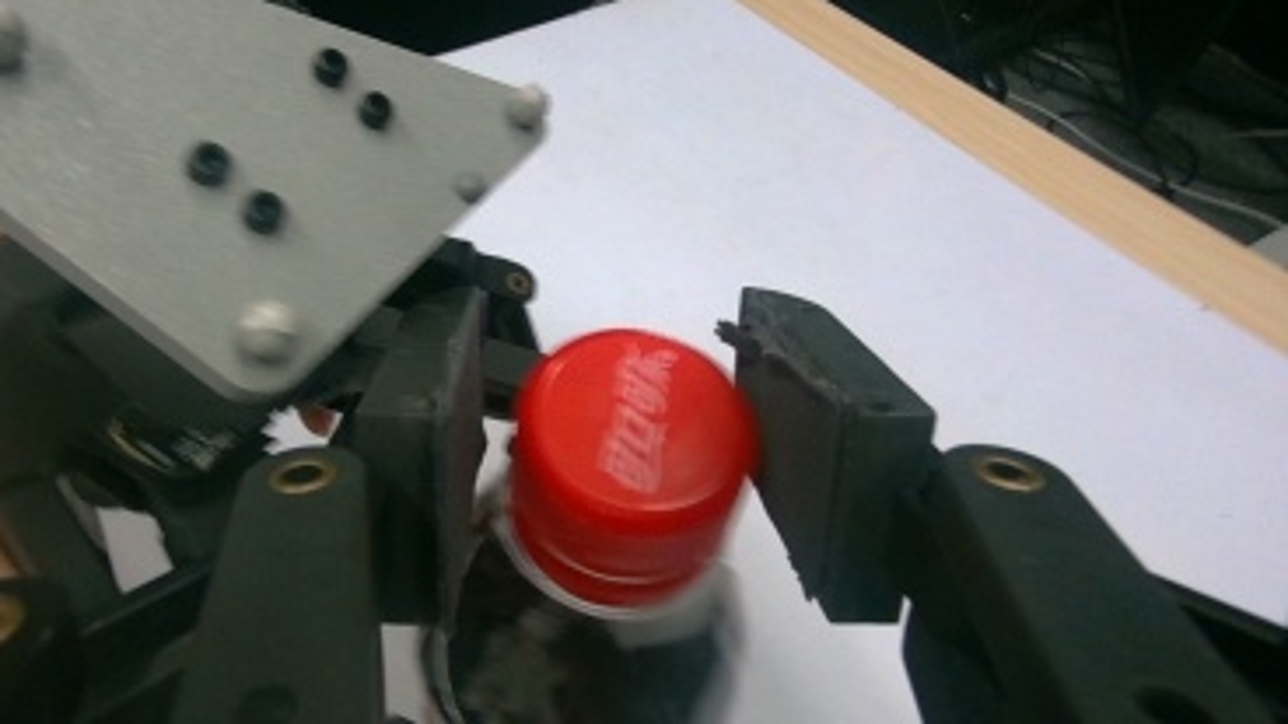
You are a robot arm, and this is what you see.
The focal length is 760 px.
the red cap width (real) (inches) ... 1.2
